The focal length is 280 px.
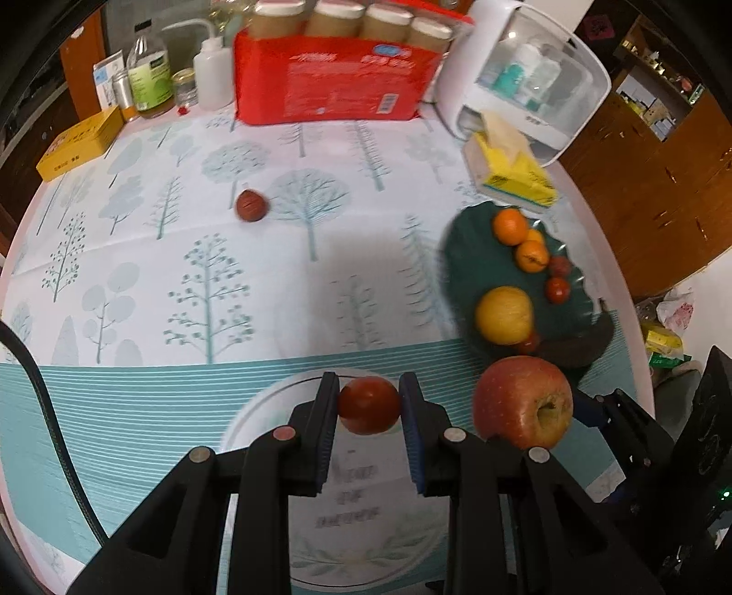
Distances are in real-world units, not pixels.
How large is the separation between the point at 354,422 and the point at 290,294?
15.6 centimetres

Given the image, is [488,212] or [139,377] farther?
[488,212]

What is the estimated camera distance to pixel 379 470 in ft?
0.659

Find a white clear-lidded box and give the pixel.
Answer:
(525, 77)

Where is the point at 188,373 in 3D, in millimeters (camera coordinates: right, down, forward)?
(-145, 52, 195)

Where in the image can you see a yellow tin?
[79, 142]

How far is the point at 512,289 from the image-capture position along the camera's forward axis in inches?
9.10

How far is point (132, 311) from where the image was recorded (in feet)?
0.650

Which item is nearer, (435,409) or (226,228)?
(435,409)

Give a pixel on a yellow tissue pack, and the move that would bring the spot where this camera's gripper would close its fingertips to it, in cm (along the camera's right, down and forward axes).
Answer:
(512, 171), offset (20.1, -22.3, 18.1)

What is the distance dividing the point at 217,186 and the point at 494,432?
34.1 cm

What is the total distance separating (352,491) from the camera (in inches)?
7.49

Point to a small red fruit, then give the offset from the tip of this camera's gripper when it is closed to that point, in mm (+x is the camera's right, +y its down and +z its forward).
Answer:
[368, 404], offset (2, 2, -24)

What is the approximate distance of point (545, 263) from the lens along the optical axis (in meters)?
0.278

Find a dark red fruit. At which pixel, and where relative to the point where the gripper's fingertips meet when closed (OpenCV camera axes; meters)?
[250,206], offset (-0.107, -0.134, 0.109)

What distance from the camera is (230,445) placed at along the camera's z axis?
0.603 ft

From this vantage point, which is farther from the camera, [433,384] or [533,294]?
[533,294]

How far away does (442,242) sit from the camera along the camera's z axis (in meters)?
0.299

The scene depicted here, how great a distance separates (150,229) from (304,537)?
0.331 m

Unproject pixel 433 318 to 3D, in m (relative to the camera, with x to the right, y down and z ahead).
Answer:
(0.065, 0.008, 0.261)

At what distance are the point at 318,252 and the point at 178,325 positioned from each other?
146 mm

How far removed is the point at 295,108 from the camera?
1.000 ft
